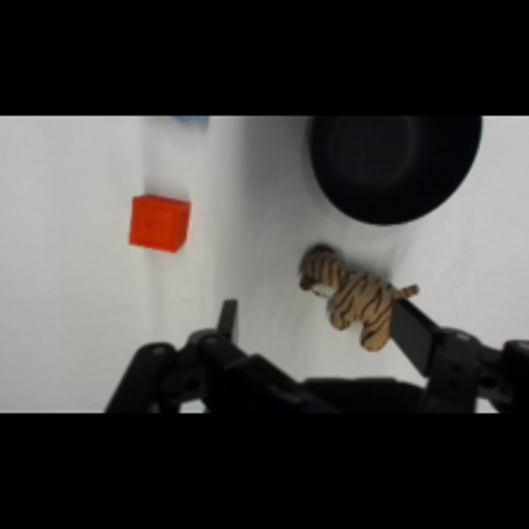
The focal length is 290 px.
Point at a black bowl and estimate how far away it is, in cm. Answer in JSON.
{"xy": [395, 166], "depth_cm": 35.7}
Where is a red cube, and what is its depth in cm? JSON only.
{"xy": [159, 223], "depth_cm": 32.7}
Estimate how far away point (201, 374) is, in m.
0.109
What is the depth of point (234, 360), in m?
0.096
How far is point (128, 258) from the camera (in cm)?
39.1
